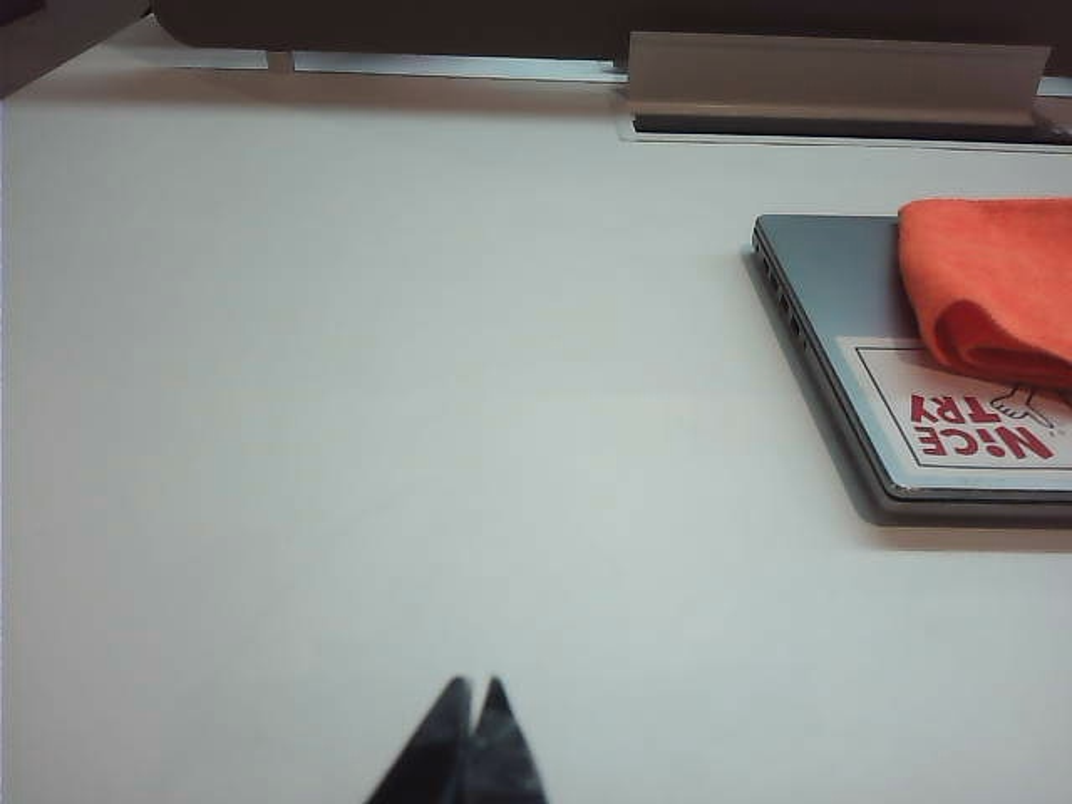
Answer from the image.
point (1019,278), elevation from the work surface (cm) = 4.0
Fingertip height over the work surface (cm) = 11.8
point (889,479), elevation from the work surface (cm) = 1.9
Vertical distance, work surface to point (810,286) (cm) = 2.2
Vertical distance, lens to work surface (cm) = 20.6
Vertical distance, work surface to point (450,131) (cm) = 0.0
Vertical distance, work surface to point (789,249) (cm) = 2.2
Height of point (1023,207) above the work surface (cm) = 4.6
